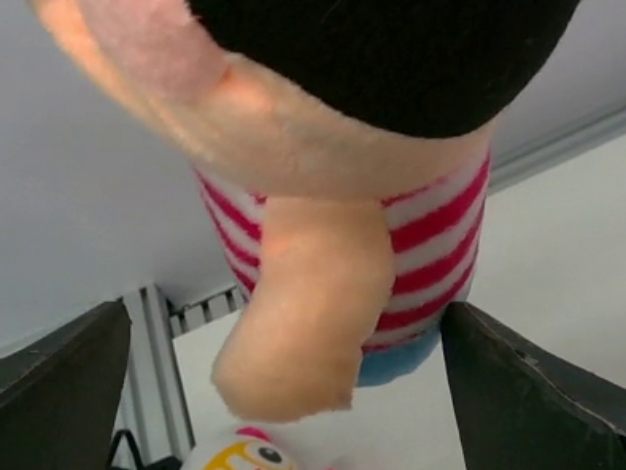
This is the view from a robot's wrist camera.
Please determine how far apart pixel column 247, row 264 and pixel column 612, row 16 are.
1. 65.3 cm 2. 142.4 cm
1. 65.3 cm
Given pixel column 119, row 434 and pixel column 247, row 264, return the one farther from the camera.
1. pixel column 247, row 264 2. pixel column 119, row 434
2. pixel column 119, row 434
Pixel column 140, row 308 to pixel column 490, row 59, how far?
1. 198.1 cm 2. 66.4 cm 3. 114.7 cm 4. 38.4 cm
2. 66.4 cm
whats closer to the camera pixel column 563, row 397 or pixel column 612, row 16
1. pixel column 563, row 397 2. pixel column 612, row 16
1. pixel column 563, row 397
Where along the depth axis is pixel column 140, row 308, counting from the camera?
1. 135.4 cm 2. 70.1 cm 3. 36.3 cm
2. 70.1 cm
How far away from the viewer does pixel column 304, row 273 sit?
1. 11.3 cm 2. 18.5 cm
1. 11.3 cm
